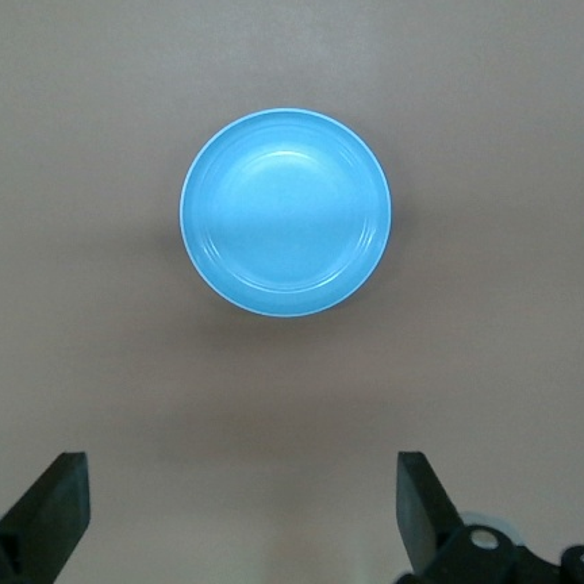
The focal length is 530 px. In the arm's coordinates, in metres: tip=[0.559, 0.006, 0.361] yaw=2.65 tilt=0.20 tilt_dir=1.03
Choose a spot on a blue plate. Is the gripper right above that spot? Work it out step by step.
Blue plate: pixel (287, 199)
Where the gripper would land: (269, 223)
Gap right in the picture ≈ 0.017 m
Gap up in the picture ≈ 0.023 m
Picture right, in the arm's axes = (cos(yaw), sin(yaw)) = (cos(2.65), sin(2.65)) = (-0.882, 0.472)
Picture up, in the arm's axes = (-sin(yaw), cos(yaw)) = (-0.472, -0.882)
Move = gap right × picture right + gap up × picture up = 0.017 × (-0.882, 0.472) + 0.023 × (-0.472, -0.882) = (-0.026, -0.012) m
New position = tip + move = (0.559, 0.006) + (-0.026, -0.012) = (0.533, -0.006) m
Length of the move = √((-0.026)² + (-0.012)²) = 0.029 m
Lined up (within 0.02 m)? 0.029 ≥ 0.02, so no
